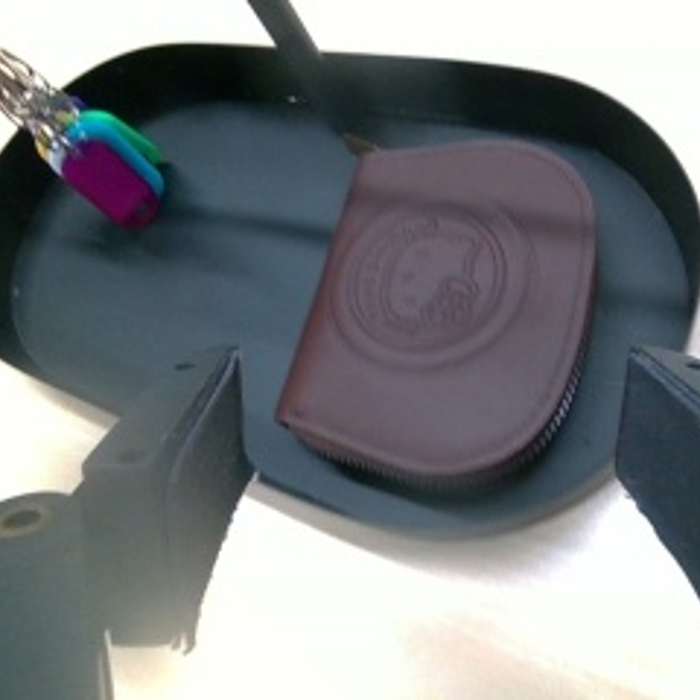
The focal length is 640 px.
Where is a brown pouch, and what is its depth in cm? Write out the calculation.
Position in the image: (441, 342)
Edges: (399, 479), (508, 140)
Apparent size = √((508 − 399)² + (479 − 140)²) = 356 px
True size ≈ 10.9 cm
Depth = focal length × true size ÷ apparent size = 640 × 10.9 ÷ 356 = 19.6 cm
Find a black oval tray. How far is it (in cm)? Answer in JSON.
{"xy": [94, 301], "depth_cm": 27.0}
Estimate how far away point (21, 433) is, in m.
0.257
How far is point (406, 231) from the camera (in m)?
0.199
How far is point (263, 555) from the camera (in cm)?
20.2
